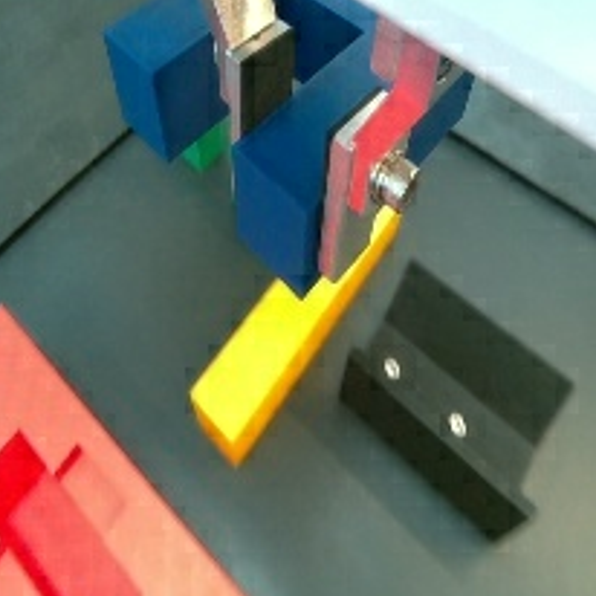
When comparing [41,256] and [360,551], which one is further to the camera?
[41,256]

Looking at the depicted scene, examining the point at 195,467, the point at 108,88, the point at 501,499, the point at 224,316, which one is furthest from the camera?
the point at 108,88

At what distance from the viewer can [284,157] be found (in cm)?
14.8

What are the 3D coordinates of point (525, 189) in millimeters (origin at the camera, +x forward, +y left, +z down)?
(416, -202, -73)

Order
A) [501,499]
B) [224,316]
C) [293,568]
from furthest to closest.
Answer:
[224,316] → [293,568] → [501,499]

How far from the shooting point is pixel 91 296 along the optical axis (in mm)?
347

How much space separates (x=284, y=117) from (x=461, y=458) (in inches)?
7.14

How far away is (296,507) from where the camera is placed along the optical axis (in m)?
0.290

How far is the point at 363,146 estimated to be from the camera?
0.120 meters

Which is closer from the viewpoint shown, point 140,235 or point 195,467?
point 195,467

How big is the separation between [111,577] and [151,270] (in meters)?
0.173

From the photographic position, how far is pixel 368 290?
36.2 cm

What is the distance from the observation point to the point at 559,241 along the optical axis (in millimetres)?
392

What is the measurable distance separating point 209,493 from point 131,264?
0.515 feet

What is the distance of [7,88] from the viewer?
0.353 meters

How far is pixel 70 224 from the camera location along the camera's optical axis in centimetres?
37.6

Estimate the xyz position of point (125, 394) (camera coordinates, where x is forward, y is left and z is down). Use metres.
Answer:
(0.314, 0.122, 0.052)

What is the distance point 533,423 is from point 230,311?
219 millimetres

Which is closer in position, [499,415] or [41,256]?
[499,415]

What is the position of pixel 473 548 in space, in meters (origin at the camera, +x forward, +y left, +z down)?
(0.285, -0.108, 0.116)

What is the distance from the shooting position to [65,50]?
38.0cm

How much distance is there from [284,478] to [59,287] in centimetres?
21.2

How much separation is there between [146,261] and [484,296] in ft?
0.890
